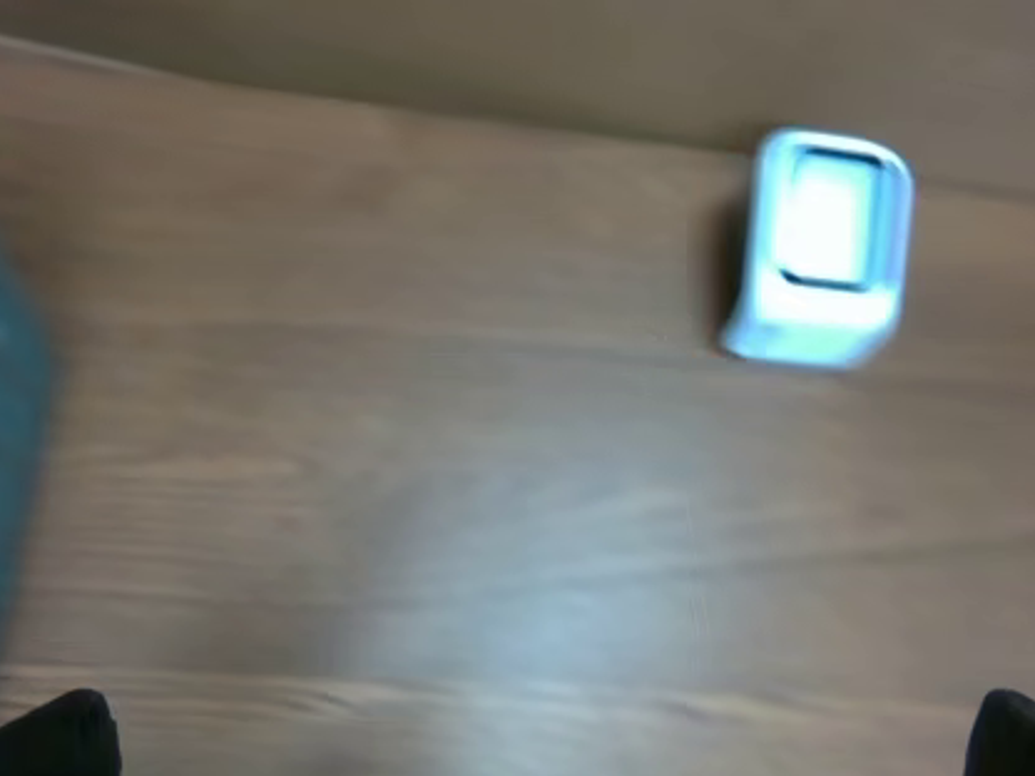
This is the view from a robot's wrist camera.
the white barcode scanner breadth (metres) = 0.100
